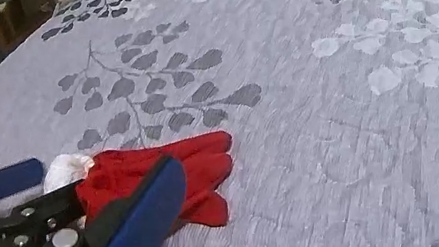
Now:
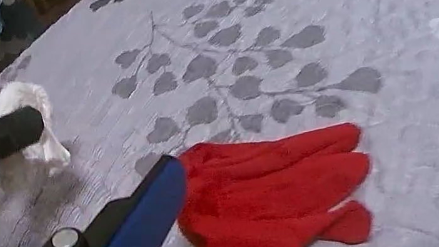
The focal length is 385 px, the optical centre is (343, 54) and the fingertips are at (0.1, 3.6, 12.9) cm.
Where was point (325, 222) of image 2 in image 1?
[185, 208]
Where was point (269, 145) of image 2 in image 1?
[157, 149]
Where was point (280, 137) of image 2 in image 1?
[166, 143]
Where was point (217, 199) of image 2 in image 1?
[113, 187]
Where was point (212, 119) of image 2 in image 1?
[126, 130]
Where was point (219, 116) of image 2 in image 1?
[131, 127]
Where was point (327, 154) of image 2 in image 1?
[199, 156]
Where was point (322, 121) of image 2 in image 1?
[204, 130]
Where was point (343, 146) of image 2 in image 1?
[214, 149]
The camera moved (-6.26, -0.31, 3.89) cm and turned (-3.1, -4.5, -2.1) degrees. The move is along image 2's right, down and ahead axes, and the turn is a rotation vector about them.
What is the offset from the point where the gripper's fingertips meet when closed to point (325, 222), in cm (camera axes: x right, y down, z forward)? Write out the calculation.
Match in image 1: (185, 208)
Lens distortion: too large to triangulate
Depth by eye ≈ 15.1 cm
Right of the camera ≈ -0.8 cm
Down from the camera ≈ 7.1 cm
Offset = (right, down, depth) − fingertips = (-0.8, 7.1, 15.1) − (0.1, 3.6, 12.9) = (-0.9, 3.5, 2.2) cm
Is that point where the fingertips would close? no
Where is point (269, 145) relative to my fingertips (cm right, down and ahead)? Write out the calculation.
Match in image 1: (157, 149)
Lens distortion: too large to triangulate
Depth by eye ≈ 19.1 cm
Right of the camera ≈ -3.8 cm
Down from the camera ≈ 4.7 cm
Offset = (right, down, depth) − fingertips = (-3.8, 4.7, 19.1) − (0.1, 3.6, 12.9) = (-3.9, 1.1, 6.2) cm
Is that point where the fingertips would close? no
